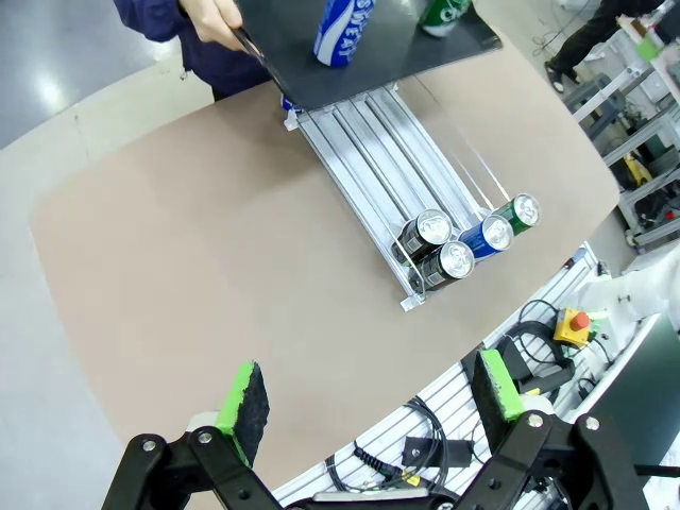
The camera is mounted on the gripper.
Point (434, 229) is 12.7 centimetres above the work surface.
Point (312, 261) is 0.0 centimetres above the work surface.
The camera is 56.3 centimetres above the work surface.
